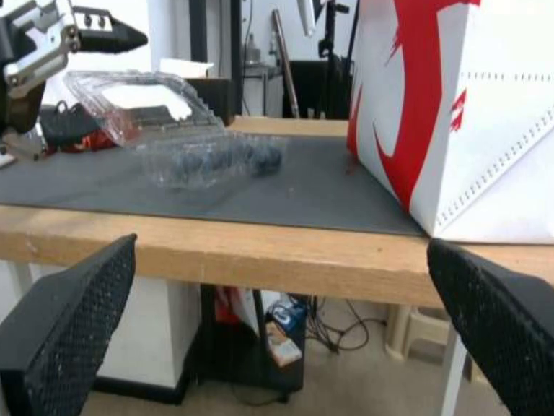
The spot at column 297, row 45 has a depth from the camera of 2.749 m.
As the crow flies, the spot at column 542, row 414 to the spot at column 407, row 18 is 0.292 m.
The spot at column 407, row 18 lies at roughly 0.317 m from the camera.
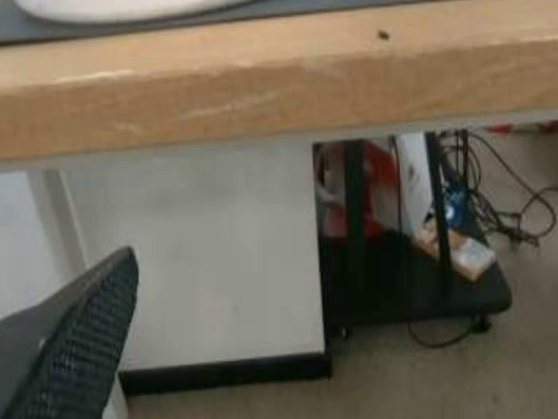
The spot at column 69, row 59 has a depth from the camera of 0.210 m.
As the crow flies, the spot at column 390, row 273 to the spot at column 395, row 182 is 0.187 m.
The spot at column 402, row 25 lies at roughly 0.201 m from the camera.
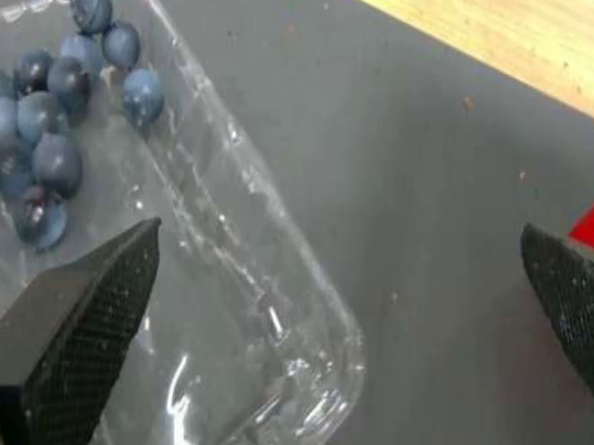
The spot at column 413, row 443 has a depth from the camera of 0.176 m.
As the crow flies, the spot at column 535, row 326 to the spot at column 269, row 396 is 0.138 m.
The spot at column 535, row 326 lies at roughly 0.216 m from the camera.
